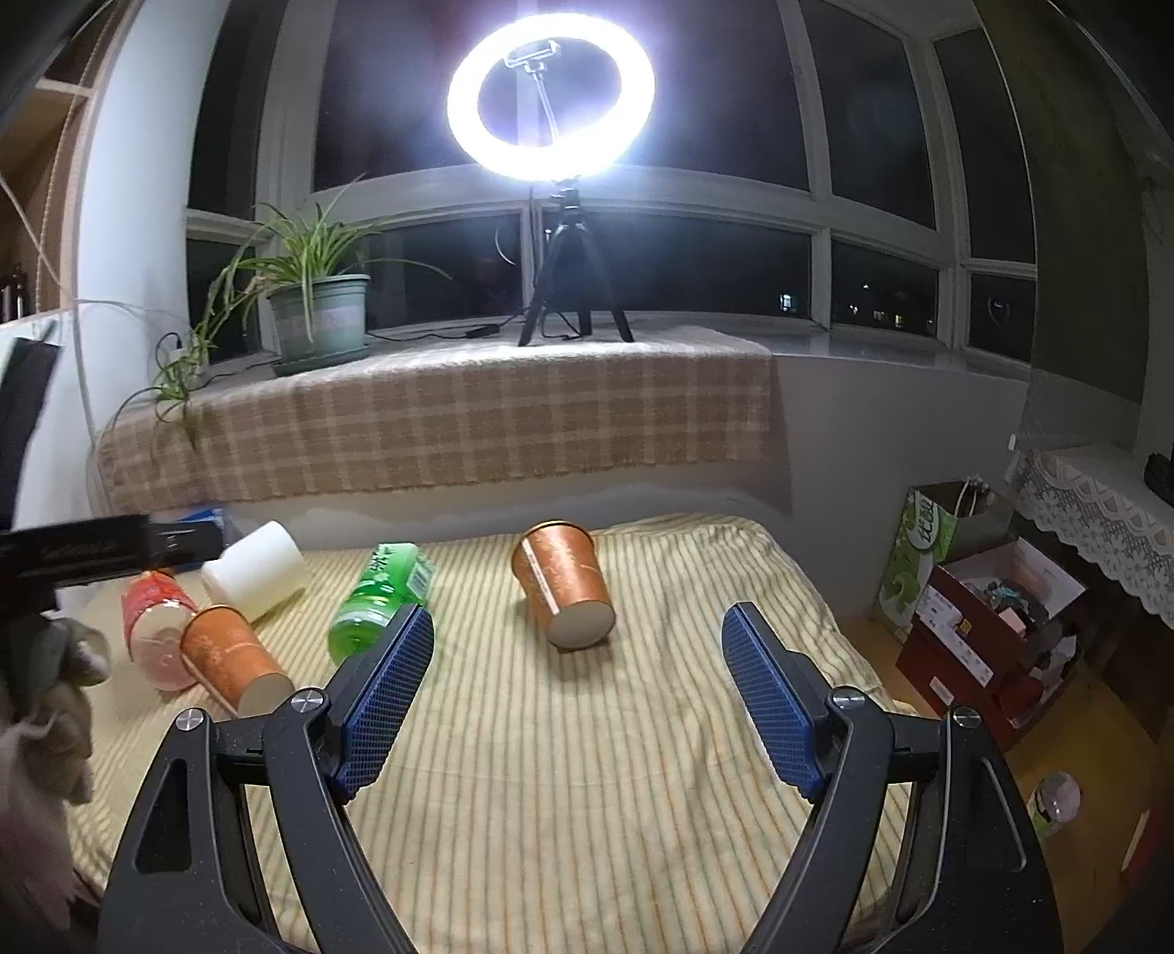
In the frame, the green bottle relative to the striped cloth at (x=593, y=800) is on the left.
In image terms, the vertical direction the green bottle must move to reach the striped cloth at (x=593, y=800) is down.
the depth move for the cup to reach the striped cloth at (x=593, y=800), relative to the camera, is closer
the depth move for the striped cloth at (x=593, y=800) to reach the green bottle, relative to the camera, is farther
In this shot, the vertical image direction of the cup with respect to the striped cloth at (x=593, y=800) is up.
